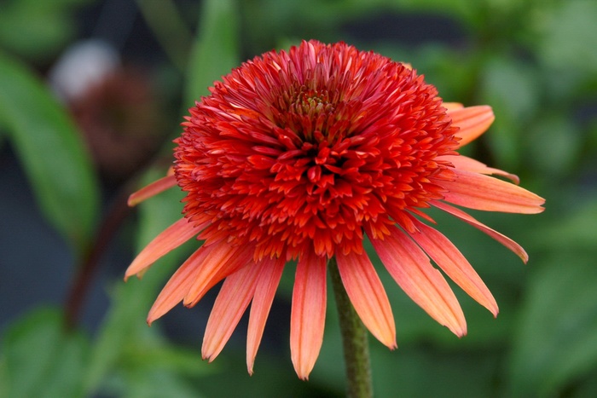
Which is farther away in this picture, pixel [533, 331] or the dense red florets?

Pixel [533, 331], I'd say.

Tell me how far into the scene pixel [249, 257] sits, measured from the camera. Use inches.

About 7.4 inches.

Please verify whether the lens is less than 17 inches from the orange petal located at [307, 314].

yes

Depth of the echinacea bloom located at [324, 194] from the viewer? Use inches.

7.2 inches or so.

What's the distance to pixel [317, 64] from the camera position? Use inches.

I'd say 7.6 inches.

What distance is pixel [285, 71] from the camera at? Use inches.

It's 7.7 inches away.

